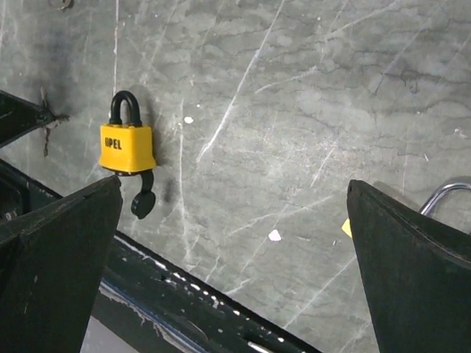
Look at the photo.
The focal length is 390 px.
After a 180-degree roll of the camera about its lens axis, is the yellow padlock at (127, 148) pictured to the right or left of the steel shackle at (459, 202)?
Right.

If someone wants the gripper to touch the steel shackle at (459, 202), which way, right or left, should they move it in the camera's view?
Right.

